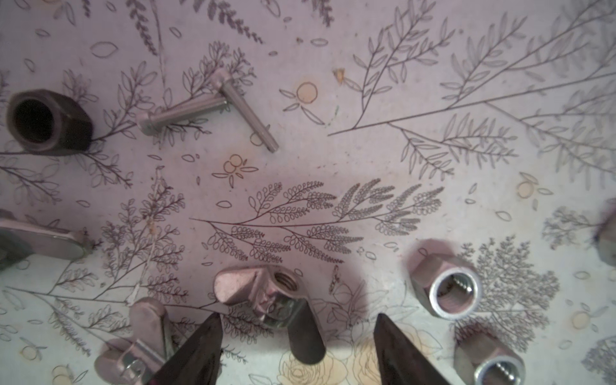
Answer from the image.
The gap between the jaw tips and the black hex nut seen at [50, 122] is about 12.4 cm.
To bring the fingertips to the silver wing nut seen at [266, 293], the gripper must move 1.5 cm to the left, 1.5 cm up and 0.1 cm forward.
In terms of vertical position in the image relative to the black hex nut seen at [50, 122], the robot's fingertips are further down.
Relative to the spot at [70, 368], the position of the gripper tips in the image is higher.
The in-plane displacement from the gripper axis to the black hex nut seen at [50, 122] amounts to 9.5 cm to the left and 7.6 cm up.
